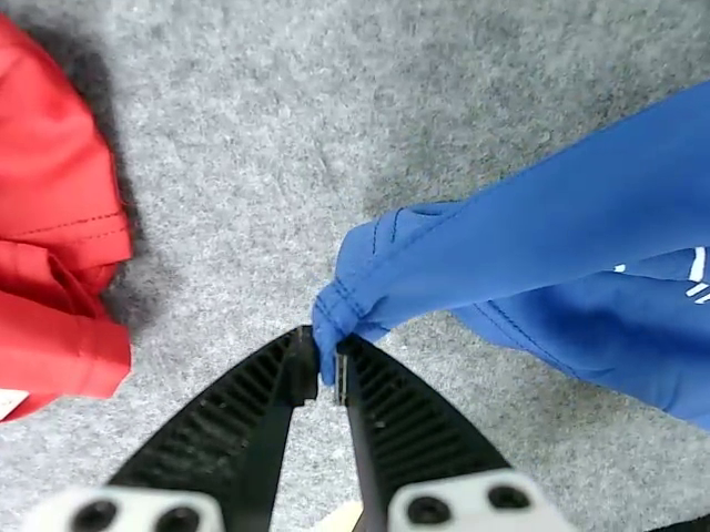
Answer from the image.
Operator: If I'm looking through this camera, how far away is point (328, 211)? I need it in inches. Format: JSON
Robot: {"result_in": 7.5}
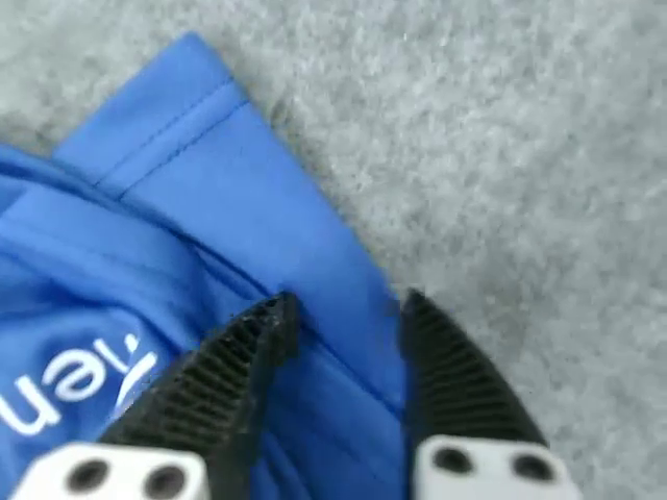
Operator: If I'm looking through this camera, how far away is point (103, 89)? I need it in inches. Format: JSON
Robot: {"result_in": 4.8}
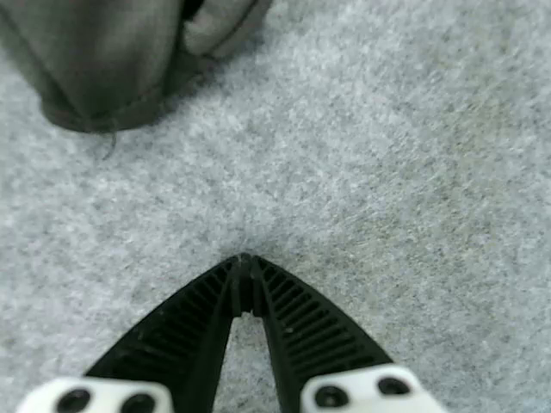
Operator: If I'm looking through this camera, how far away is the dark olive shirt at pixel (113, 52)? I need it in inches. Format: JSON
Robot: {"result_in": 2.8}
